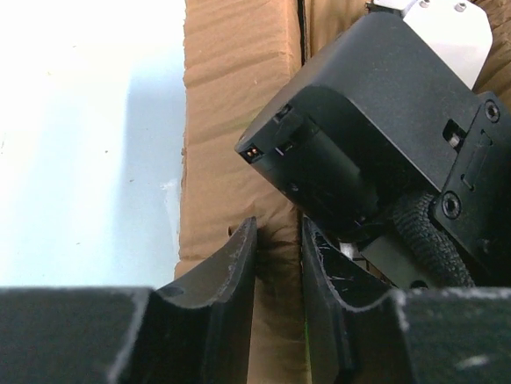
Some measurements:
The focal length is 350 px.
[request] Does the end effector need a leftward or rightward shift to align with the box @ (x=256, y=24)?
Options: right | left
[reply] left
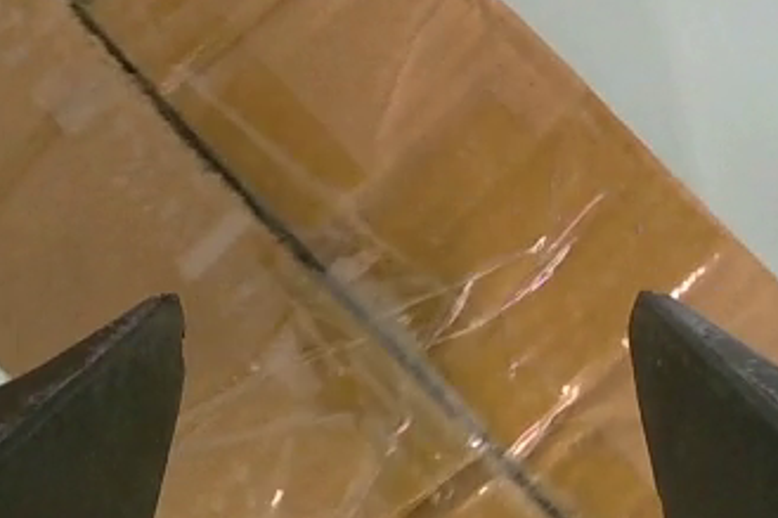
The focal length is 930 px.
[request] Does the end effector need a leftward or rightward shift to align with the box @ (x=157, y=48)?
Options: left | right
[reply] left
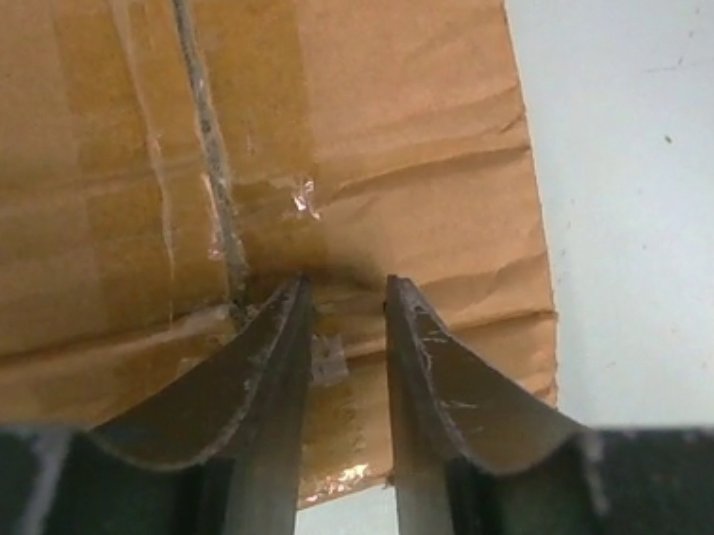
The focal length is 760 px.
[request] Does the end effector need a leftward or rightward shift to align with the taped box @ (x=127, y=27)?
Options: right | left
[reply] left
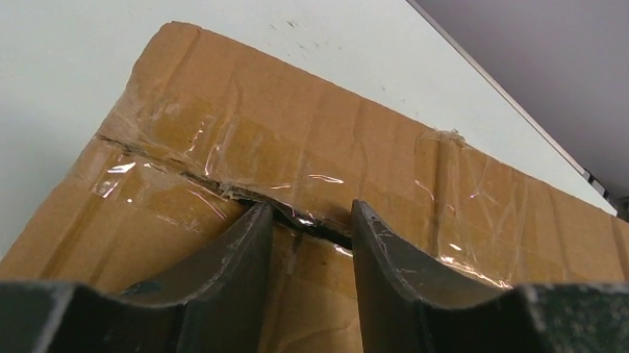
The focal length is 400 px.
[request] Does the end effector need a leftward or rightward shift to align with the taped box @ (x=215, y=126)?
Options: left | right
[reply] left
